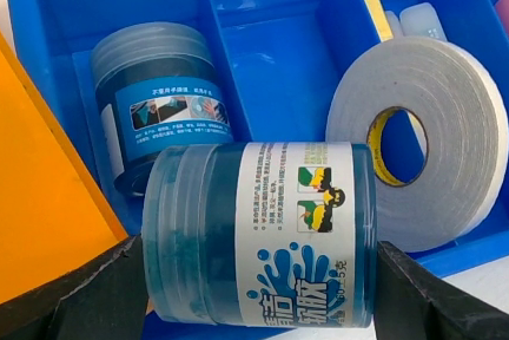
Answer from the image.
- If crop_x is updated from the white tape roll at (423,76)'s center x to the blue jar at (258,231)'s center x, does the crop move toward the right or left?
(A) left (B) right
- (A) left
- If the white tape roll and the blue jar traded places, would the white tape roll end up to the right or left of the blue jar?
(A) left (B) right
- (A) left
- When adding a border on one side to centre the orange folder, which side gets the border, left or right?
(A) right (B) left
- (B) left
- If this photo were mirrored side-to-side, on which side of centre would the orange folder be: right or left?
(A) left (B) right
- (B) right
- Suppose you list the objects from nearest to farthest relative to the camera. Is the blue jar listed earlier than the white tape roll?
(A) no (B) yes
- (B) yes
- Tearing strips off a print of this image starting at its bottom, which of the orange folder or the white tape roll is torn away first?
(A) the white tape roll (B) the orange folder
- (B) the orange folder
